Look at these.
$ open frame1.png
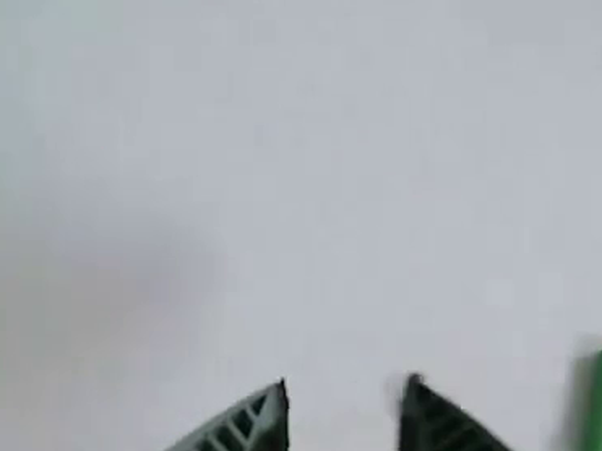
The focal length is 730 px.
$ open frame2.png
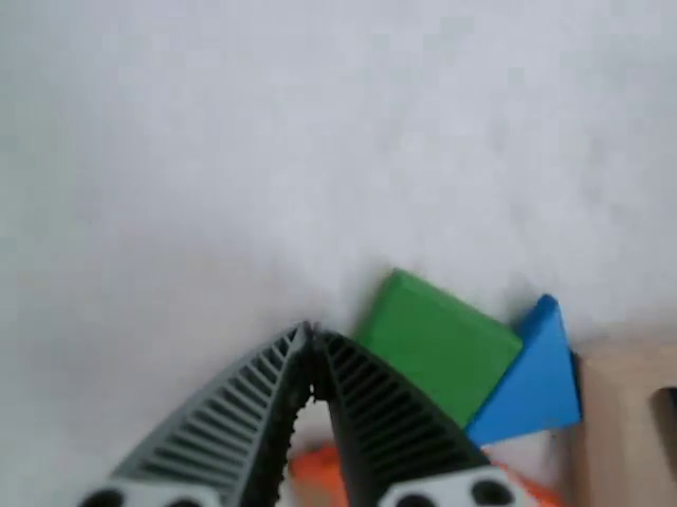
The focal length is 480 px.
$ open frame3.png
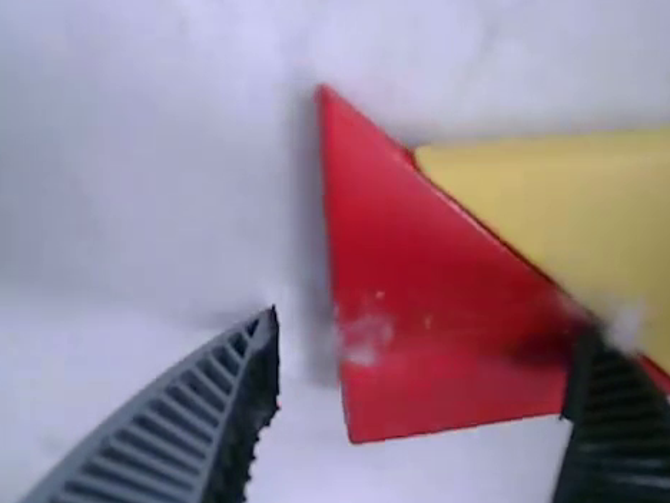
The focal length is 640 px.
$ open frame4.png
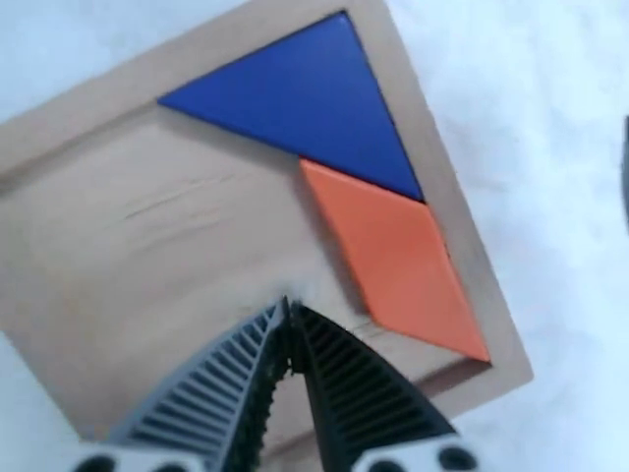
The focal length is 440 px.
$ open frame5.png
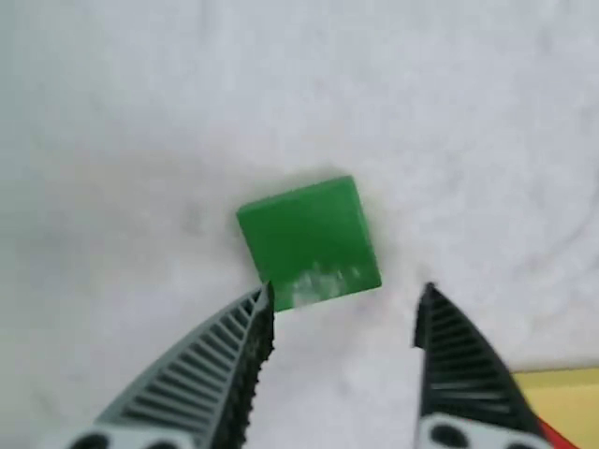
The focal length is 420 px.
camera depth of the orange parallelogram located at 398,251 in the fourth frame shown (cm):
12
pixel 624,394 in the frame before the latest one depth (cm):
14
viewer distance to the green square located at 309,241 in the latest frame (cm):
13
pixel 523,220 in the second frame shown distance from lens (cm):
12
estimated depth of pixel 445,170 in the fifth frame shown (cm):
13
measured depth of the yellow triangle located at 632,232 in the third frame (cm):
11
